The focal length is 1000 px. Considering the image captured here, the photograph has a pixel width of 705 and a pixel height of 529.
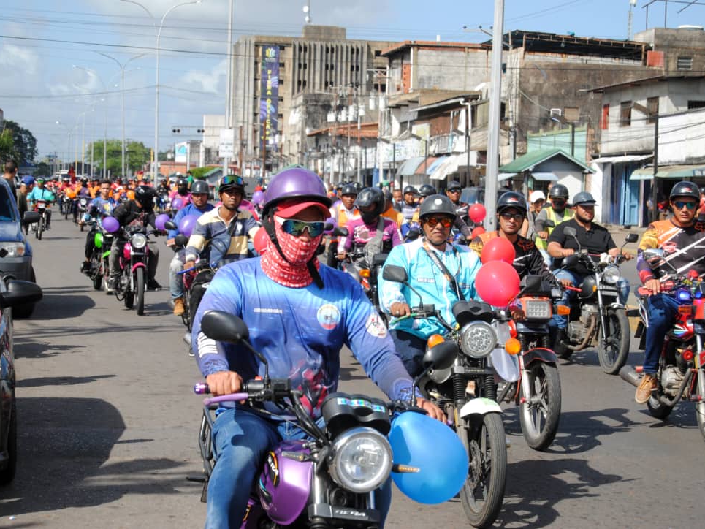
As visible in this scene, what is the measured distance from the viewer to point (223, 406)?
3696mm

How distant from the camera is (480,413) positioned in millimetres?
5509

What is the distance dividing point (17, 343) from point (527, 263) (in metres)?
6.23

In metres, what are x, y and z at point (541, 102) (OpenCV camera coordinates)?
(10.85, -9.28, 57.43)

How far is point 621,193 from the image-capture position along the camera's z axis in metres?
47.3

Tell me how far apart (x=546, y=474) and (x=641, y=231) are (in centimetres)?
3597

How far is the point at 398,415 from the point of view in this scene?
3.17m

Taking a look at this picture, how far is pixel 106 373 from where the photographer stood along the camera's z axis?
9.84 m

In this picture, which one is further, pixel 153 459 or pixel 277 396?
pixel 153 459

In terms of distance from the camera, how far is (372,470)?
287 cm

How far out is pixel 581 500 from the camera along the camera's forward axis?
19.9 feet

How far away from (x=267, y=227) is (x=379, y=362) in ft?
2.22

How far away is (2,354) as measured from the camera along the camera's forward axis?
19.6ft

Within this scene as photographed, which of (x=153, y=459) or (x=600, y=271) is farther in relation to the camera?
(x=600, y=271)

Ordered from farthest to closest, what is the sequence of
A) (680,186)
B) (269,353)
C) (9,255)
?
(9,255), (680,186), (269,353)

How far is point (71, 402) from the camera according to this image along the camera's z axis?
8.45 metres

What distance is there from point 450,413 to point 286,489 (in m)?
3.20

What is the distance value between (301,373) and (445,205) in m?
3.15

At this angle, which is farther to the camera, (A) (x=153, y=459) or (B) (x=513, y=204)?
(B) (x=513, y=204)

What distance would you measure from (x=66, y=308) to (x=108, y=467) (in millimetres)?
9098

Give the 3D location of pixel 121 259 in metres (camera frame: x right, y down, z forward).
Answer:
(-3.61, -0.09, 15.74)

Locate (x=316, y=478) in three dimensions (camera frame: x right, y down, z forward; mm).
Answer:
(-108, 647, 3027)

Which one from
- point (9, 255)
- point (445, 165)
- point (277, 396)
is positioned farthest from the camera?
point (445, 165)
